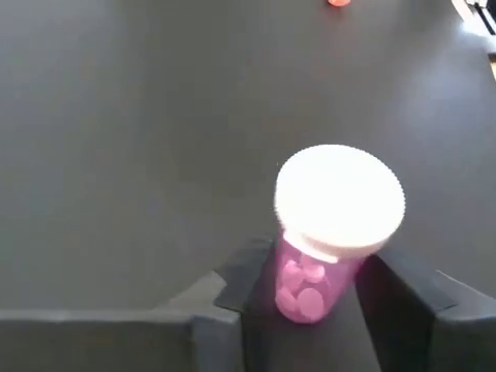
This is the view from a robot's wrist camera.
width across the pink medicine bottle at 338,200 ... 22 millimeters
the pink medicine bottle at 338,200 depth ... 69 millimeters
